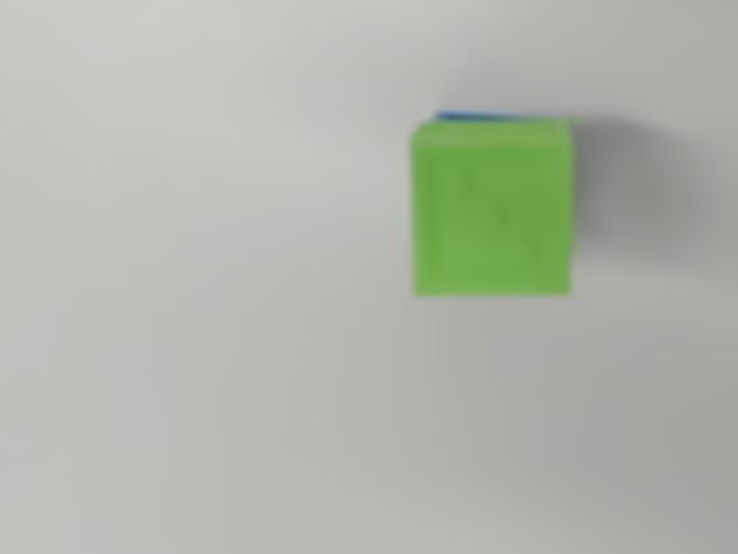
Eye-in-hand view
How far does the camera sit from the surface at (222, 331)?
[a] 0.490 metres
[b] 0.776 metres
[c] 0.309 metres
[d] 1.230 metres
a

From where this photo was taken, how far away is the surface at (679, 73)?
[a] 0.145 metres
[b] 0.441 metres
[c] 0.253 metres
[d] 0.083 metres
b

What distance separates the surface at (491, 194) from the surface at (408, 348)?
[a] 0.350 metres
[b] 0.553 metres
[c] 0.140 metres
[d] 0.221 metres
c

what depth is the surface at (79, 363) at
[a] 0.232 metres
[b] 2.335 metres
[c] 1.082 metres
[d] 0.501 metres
d

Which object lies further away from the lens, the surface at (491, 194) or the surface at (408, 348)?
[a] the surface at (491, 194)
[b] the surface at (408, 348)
b

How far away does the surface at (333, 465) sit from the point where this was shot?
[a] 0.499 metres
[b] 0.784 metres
a

